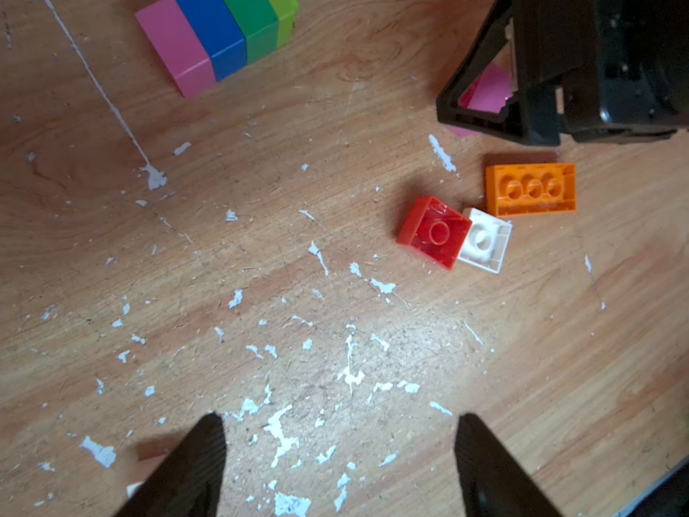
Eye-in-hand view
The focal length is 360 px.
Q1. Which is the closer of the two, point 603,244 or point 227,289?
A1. Point 227,289 is closer to the camera.

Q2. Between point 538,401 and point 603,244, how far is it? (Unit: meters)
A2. They're about 0.119 m apart.

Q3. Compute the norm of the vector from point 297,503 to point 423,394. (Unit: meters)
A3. Estimated: 0.099 m.

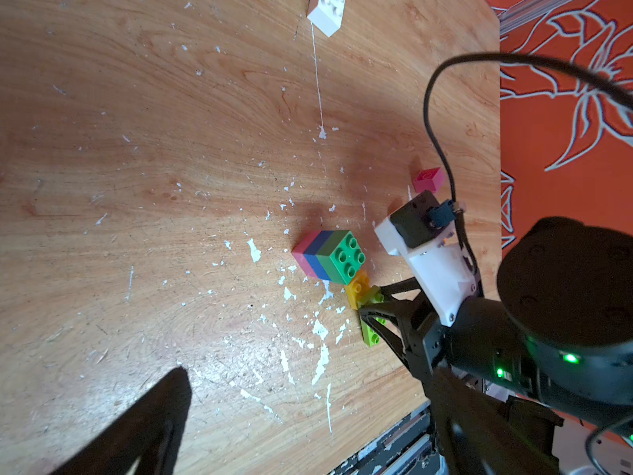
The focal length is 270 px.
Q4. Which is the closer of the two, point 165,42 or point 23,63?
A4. Point 23,63 is closer to the camera.

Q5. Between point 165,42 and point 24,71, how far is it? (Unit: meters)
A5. They're about 0.085 m apart.

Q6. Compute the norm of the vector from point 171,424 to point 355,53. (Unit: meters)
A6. Estimated: 0.362 m.

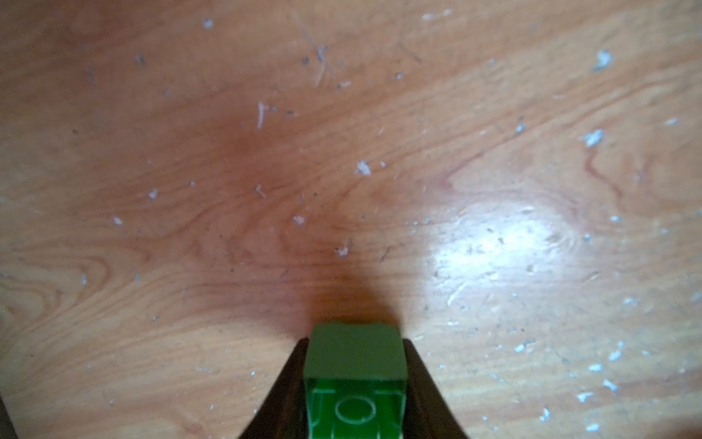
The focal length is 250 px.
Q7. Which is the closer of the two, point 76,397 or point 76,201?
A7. Point 76,201 is closer to the camera.

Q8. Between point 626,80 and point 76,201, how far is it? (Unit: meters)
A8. They're about 0.167 m apart.

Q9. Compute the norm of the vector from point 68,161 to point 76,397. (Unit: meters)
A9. Estimated: 0.120 m.

